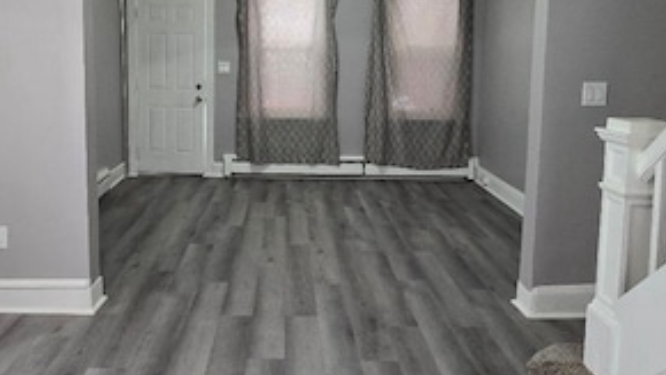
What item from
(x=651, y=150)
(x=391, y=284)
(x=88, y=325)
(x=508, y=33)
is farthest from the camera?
(x=508, y=33)

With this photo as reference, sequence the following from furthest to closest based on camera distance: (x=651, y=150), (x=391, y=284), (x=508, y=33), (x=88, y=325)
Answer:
(x=508, y=33), (x=391, y=284), (x=88, y=325), (x=651, y=150)

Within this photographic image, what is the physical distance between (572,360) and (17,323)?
2633 mm

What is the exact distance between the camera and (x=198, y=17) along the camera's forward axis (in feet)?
20.9

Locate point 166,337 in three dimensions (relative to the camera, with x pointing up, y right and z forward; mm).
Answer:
(-727, -831, 3199)

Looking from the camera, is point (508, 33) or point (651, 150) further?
point (508, 33)

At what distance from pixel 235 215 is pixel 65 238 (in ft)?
6.83

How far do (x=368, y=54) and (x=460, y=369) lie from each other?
4.16 metres

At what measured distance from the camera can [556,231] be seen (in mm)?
3593

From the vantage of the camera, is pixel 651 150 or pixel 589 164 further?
pixel 589 164

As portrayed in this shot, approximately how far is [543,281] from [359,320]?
3.40 ft

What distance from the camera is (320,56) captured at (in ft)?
21.3

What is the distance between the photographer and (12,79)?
3153 mm

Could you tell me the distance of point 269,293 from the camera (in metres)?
3.77

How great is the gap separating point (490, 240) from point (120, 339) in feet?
9.32

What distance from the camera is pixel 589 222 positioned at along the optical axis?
142 inches

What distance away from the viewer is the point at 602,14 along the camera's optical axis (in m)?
3.37

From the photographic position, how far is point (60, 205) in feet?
10.9

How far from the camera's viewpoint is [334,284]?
395 centimetres

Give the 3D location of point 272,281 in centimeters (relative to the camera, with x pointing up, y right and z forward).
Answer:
(-56, -38, 394)

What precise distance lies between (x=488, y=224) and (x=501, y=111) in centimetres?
127

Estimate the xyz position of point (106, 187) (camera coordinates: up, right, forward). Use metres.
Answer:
(0.01, -2.17, 5.97)
